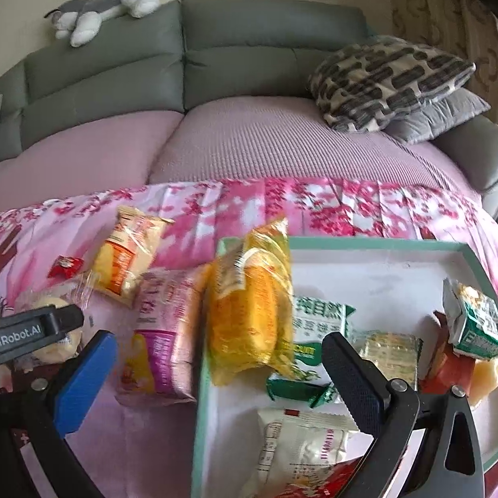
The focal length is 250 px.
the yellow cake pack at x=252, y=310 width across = 2.1 inches.
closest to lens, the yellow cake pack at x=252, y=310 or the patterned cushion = The yellow cake pack.
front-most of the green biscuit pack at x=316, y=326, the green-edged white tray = The green biscuit pack.
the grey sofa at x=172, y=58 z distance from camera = 26.4 inches.
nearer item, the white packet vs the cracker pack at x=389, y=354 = The white packet.
